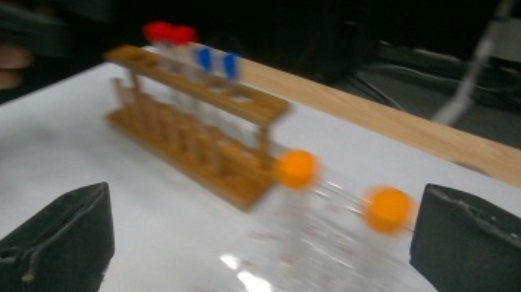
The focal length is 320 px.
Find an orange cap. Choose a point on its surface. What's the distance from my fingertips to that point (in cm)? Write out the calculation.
Where the fingertips would meet: pixel (254, 203), depth ≈ 11.2 cm
Orange cap: pixel (298, 164), depth ≈ 16.6 cm
Forward = object depth - fingertip depth = 16.6 - 11.2 = 5.4 cm
Right of the fingertips ≈ 2.7 cm
Down from the fingertips ≈ -1.6 cm
Distance = sqrt(forward^2 + right^2 + down^2) = sqrt(5.4^2 + 2.7^2 + (-1.6)^2) = 6.2 cm
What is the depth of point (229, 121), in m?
0.41
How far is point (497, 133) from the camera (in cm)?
131.8
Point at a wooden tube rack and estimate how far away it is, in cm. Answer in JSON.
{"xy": [229, 167], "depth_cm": 32.7}
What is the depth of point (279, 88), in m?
0.51
